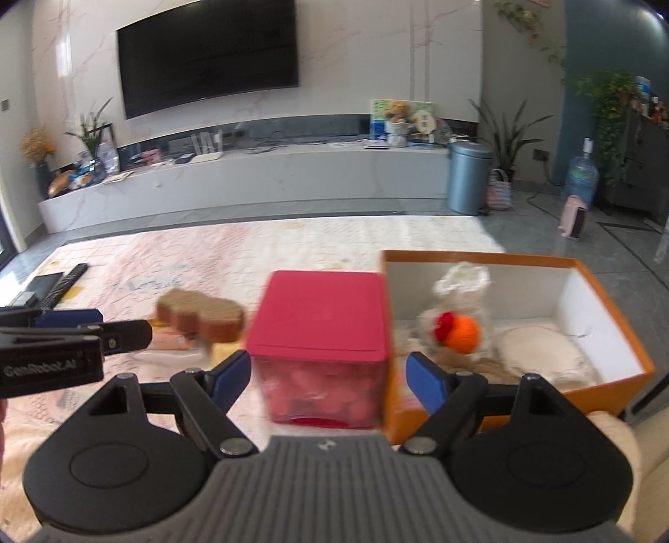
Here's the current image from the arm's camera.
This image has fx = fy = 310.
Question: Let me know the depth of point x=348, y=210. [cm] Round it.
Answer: About 170 centimeters

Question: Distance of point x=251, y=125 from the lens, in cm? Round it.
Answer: About 175 centimeters

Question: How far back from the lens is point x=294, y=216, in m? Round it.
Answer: About 1.67 meters

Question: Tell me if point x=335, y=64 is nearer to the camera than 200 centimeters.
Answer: Yep

